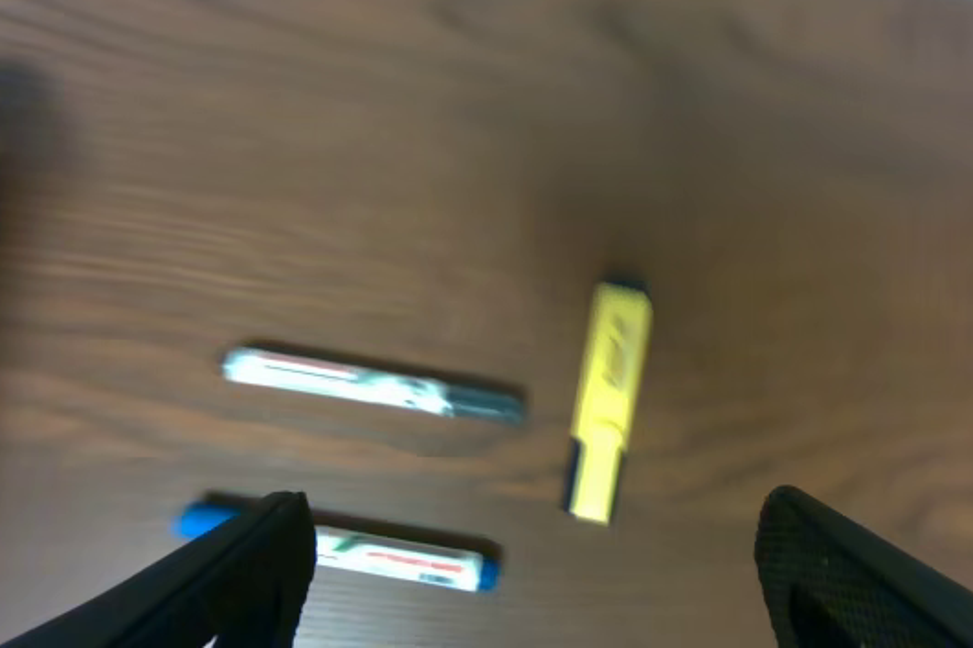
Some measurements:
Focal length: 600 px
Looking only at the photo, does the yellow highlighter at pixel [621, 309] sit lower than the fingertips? No.
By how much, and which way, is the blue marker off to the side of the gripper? 3.3 cm left.
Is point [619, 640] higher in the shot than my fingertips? No.
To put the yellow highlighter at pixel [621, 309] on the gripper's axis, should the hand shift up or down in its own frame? Down.
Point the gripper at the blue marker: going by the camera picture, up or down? Down.
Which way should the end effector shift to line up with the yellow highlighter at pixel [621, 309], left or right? Right.
